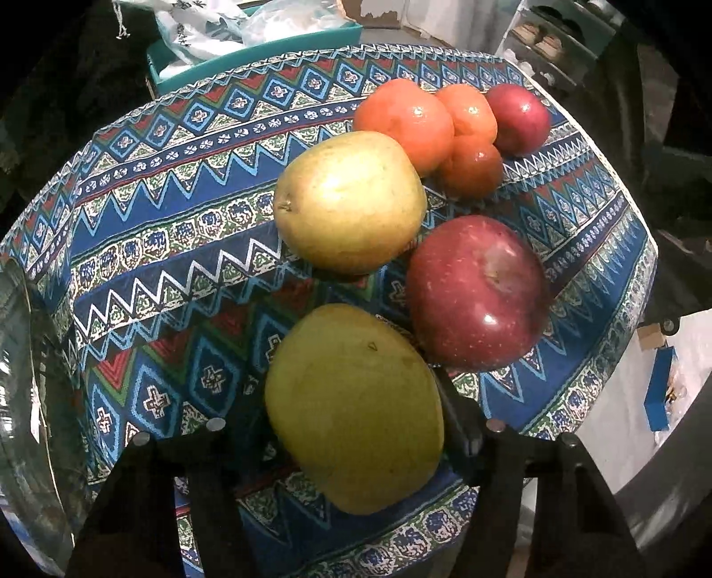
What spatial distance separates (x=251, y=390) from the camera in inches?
4.56

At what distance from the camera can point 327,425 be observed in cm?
7.0

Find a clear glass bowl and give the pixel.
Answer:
[27,400]

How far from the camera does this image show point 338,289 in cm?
14.7

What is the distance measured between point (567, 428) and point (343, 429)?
13.9cm

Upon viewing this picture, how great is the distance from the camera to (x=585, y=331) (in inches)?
5.54

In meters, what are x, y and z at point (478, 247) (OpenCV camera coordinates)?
(0.048, -0.020, 0.096)

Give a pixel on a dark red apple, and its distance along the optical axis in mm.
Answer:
(476, 294), 91 mm

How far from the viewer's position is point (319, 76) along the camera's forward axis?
190 mm

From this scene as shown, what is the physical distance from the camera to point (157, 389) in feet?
0.329

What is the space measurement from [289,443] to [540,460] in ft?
0.255

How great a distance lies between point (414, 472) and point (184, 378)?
0.107m

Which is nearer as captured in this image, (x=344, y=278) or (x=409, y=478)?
(x=409, y=478)

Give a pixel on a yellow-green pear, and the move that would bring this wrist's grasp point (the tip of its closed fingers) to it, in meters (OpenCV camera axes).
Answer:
(354, 407), offset (0.000, -0.006, -0.060)

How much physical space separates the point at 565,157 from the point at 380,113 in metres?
0.270

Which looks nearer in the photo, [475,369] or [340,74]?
[475,369]

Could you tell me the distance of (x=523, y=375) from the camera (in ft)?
0.435

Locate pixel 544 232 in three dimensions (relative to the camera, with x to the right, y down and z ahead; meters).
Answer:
(0.161, -0.058, 0.185)

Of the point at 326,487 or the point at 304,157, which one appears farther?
the point at 304,157

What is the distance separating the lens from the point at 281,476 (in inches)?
4.08
